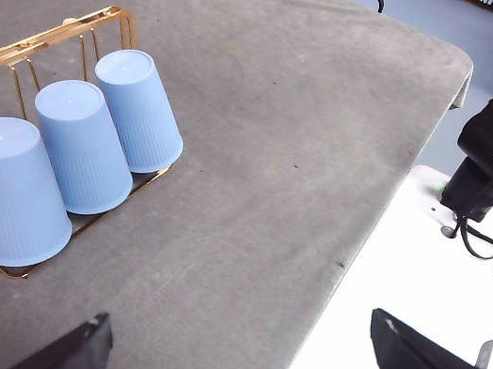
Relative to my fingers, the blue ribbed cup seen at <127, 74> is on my left.
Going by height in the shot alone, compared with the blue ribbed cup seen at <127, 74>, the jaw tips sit lower.
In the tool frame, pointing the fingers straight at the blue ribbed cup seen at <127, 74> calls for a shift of 109 mm left and 59 mm up.
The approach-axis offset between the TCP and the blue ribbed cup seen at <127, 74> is 320 mm.
